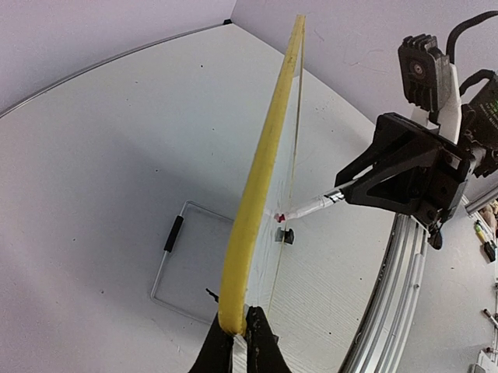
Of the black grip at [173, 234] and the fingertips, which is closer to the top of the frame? The black grip at [173, 234]
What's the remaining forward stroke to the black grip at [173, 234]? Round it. About 0.22 metres
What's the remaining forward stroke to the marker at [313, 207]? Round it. About 0.09 metres
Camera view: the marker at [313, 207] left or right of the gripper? Right
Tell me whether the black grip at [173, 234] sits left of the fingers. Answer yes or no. Yes
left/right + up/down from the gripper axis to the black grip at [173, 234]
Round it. 0.09 metres left; 0.13 metres down
